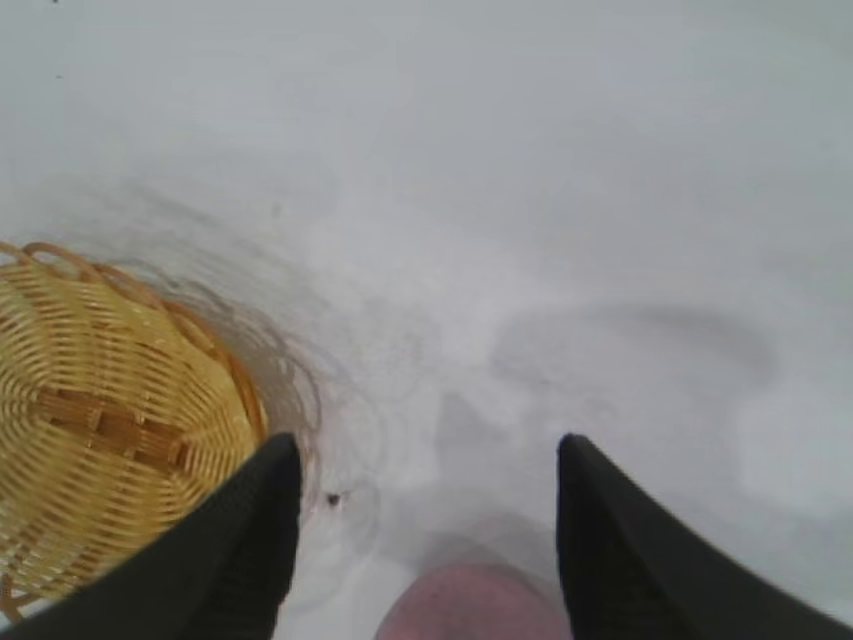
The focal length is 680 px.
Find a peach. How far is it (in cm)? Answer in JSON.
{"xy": [473, 607], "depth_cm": 21.4}
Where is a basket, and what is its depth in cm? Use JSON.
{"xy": [113, 442], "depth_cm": 26.1}
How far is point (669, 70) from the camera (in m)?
0.23
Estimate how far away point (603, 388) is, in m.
0.22
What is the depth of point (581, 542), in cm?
10.4
